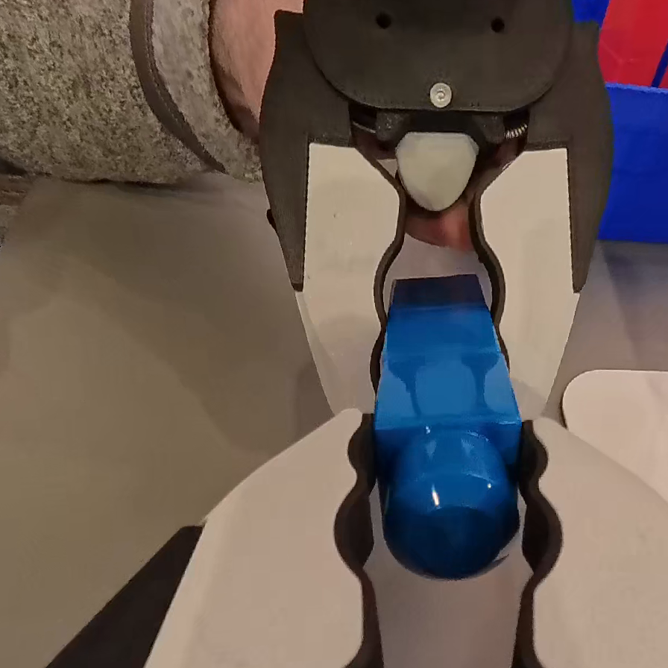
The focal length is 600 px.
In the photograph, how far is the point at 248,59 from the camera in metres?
0.263

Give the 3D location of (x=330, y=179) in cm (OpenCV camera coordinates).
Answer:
(0.2, -4.1, 18.5)

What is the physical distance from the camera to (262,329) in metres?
0.334

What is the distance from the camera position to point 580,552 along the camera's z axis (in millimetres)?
80

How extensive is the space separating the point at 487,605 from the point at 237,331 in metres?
0.188

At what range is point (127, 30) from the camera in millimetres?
298

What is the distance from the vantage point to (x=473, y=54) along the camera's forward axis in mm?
176

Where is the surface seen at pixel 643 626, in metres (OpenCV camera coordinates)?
(0.039, 0.037, 0.065)

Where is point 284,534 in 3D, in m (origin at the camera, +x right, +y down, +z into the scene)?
(-0.007, 0.031, 0.091)

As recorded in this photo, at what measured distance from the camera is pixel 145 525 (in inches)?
10.03

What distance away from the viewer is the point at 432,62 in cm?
17.8

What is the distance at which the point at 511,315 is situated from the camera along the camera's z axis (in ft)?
0.586

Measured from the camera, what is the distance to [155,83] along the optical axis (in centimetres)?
29.3
